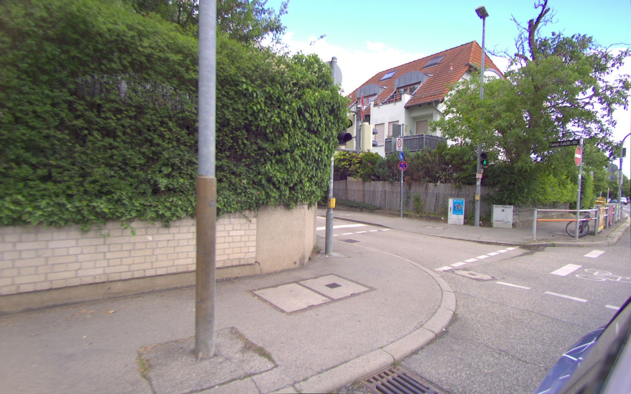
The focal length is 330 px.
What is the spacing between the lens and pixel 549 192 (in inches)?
597

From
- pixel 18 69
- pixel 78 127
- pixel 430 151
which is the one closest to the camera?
pixel 18 69

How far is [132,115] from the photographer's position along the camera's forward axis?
3873mm

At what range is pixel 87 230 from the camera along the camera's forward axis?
3.59m

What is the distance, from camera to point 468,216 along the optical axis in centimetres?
1398

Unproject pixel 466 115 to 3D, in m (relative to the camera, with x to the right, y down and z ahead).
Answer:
(6.37, -3.08, 13.35)

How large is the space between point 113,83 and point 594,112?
13.9 m

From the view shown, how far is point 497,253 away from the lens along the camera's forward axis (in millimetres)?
8030

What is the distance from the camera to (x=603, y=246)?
961 centimetres

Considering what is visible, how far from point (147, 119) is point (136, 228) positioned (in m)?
1.21

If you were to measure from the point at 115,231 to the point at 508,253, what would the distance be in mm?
8463

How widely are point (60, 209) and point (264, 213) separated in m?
2.49

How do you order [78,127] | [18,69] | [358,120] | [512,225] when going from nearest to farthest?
[18,69] → [78,127] → [358,120] → [512,225]

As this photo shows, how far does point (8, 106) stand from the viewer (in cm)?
301

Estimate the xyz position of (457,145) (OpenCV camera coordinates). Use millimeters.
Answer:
(7198, -2241, 16088)

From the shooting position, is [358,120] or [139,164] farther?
[358,120]

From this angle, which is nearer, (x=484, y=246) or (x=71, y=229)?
(x=71, y=229)

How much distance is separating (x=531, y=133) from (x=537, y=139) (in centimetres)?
67

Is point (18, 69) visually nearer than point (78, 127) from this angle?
Yes

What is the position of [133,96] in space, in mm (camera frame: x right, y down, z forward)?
(-1990, -1049, 3663)

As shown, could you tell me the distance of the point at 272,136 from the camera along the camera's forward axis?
16.1 feet

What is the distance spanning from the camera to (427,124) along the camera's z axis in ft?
64.5

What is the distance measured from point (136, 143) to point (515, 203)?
13.9m
